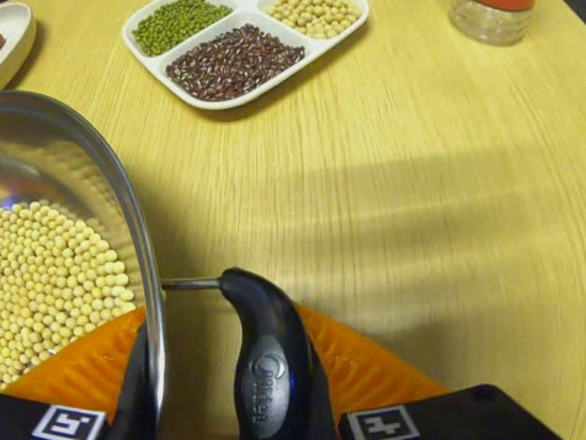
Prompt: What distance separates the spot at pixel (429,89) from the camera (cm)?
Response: 21.3 centimetres.

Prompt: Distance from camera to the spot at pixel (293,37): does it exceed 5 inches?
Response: Yes.

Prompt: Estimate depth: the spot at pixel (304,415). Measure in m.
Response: 0.088 metres.

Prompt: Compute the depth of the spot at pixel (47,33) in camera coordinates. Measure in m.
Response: 0.308 metres.

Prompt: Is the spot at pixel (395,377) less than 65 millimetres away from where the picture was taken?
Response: No.

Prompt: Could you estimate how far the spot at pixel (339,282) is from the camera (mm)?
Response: 174 millimetres.

